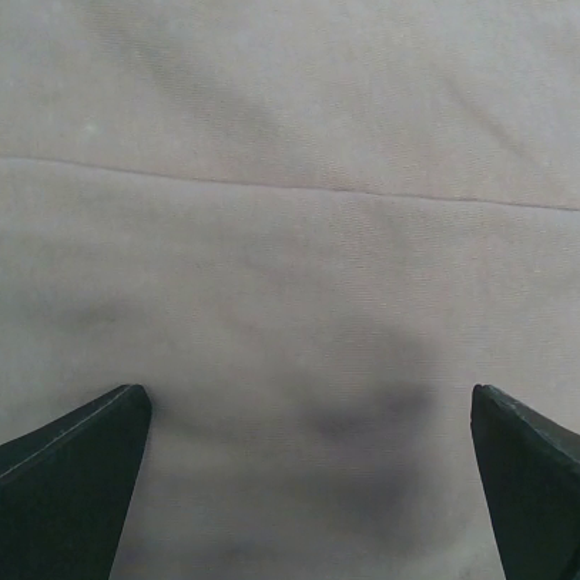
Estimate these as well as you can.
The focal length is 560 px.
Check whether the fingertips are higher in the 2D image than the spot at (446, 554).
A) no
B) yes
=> B) yes
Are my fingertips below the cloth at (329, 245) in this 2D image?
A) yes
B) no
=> A) yes
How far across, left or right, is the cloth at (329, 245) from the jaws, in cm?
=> Right by 0.6cm.
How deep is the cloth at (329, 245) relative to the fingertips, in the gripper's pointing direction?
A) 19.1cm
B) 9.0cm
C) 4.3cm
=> C) 4.3cm
